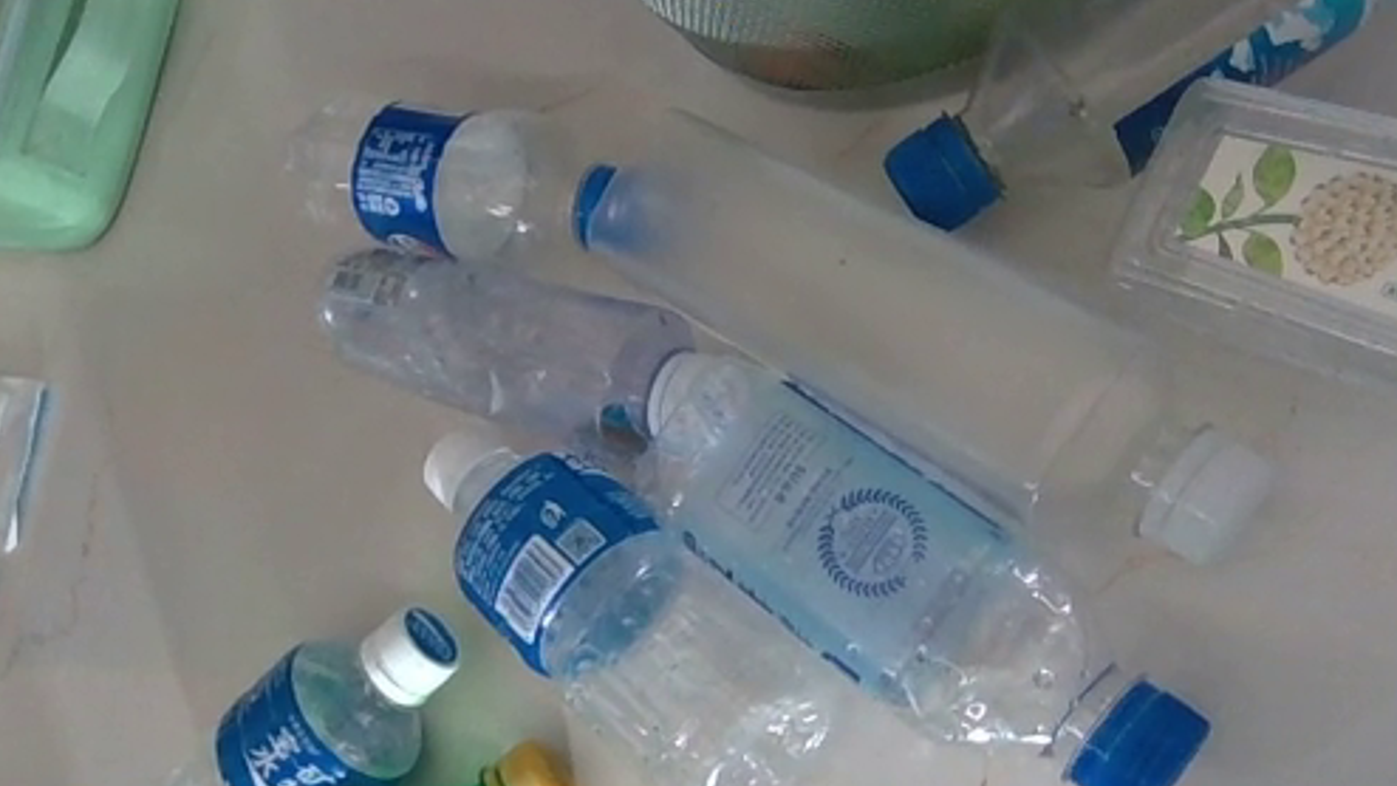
Input: Seen from the camera, which direction should I sweep my arm to get from the blue-labelled bottle @ <326, 736> over to the white bottle cap @ <1211, 490>: left or right?
Output: right
Input: If a gripper can open just wide enough to grasp the white bottle cap @ <1211, 490>, can it open wide enough to grasp the blue-labelled bottle @ <326, 736>?
Output: no
Input: Suppose the blue-labelled bottle @ <326, 736> were placed in the white bottle cap @ <1211, 490>'s spot. Would it appear larger in the camera image than it does now?
Output: yes
Input: Printed on a clear overhead transparency and flipped over, which side of the blue-labelled bottle @ <326, 736> would the white bottle cap @ <1211, 490> show up on, right or left?
Output: left
Input: Holding which one near the lens would let the robot see less of the scene, the blue-labelled bottle @ <326, 736> or the white bottle cap @ <1211, 490>?
Output: the blue-labelled bottle
